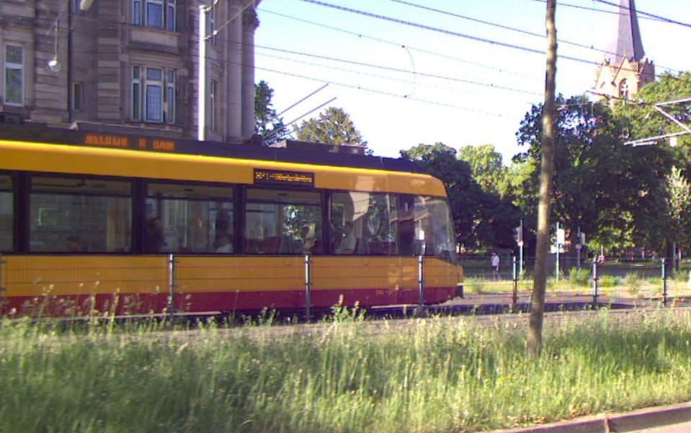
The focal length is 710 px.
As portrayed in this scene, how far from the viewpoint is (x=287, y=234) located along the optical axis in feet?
46.9

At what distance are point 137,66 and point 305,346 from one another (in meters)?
32.3

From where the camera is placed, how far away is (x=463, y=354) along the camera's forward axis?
663 centimetres

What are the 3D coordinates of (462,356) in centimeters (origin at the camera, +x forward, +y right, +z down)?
(642, 108, 123)

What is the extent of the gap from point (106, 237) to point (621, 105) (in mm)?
57722

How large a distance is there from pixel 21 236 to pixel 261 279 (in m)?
4.04

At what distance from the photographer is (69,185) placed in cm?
1226

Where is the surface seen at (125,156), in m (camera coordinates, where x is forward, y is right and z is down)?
(12.61, -3.74, -0.97)

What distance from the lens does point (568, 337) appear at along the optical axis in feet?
23.0

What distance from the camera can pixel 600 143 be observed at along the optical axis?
50.1 m

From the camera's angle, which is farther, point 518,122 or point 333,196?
point 518,122

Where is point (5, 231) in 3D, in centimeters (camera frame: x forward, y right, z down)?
(1172, -533, 23)

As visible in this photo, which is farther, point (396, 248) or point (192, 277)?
point (396, 248)

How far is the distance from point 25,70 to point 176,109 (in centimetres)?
687

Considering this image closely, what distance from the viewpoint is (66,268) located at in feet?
39.6

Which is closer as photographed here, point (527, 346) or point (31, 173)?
point (527, 346)

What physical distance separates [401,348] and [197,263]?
7.08 m

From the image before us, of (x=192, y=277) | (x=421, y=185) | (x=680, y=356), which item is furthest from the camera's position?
(x=421, y=185)

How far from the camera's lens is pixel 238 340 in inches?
265

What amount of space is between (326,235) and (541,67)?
9.95 m

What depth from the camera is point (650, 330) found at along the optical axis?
777cm

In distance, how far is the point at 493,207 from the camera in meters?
57.4

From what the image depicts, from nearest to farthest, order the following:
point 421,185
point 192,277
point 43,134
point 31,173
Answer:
point 43,134 < point 192,277 < point 31,173 < point 421,185
